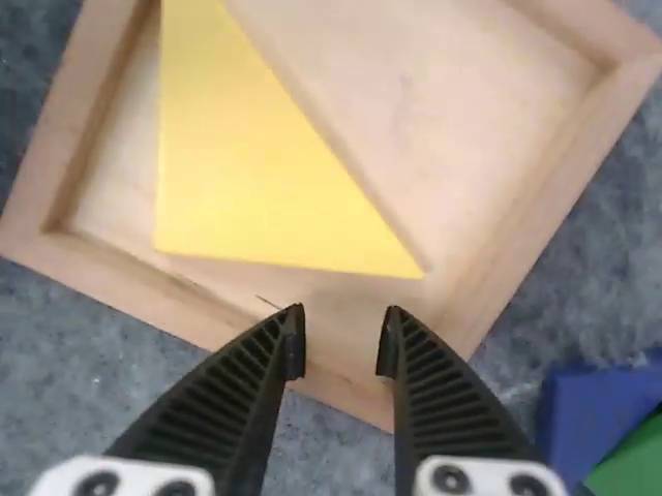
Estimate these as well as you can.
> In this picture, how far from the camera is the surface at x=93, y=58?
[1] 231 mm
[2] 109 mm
[2]
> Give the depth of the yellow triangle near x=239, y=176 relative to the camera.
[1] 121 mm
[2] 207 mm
[1]
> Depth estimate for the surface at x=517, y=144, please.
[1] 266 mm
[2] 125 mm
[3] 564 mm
[2]
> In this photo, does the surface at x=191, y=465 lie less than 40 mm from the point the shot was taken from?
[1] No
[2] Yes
[1]
